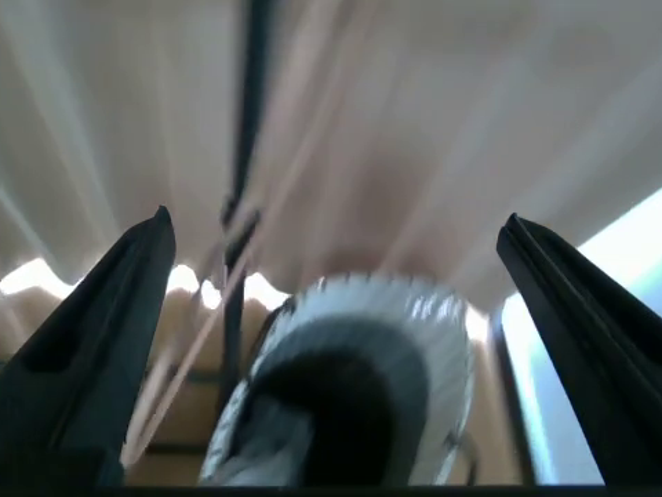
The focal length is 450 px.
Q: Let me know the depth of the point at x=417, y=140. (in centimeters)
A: Estimated at 78.9 cm.
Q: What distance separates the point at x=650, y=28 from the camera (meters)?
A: Depth: 0.640 m.
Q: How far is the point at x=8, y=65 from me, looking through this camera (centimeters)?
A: The point at x=8, y=65 sits about 53.8 cm away.
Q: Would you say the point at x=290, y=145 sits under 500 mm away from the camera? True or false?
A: False.
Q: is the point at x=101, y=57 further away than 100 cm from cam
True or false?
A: False.
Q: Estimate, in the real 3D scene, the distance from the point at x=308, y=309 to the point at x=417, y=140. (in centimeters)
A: About 34.9 cm apart.
